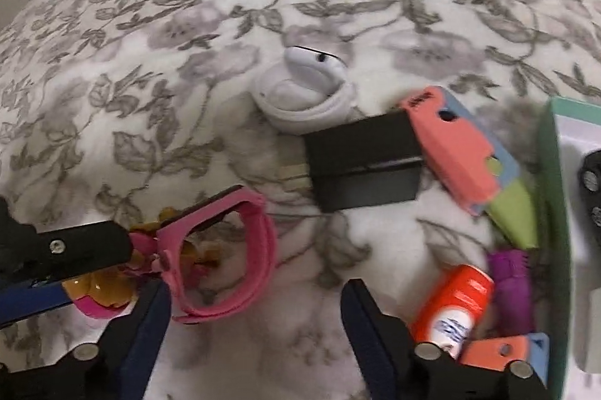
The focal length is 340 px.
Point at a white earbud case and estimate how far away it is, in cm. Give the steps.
Pixel: (304, 91)
Edge pixels: (254, 102), (348, 76)
Size in the image = √((348 - 254)² + (102 - 76)²) = 98 px
True size ≈ 5.5 cm
Depth = focal length × true size / size in the image = 340 × 5.5 / 98 = 19.1 cm
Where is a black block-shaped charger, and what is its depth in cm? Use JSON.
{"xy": [363, 166], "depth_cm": 13.3}
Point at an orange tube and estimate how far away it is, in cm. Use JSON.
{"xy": [452, 311], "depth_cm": 11.4}
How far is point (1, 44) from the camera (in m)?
0.475
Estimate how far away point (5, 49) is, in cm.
44.6
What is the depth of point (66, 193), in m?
0.224
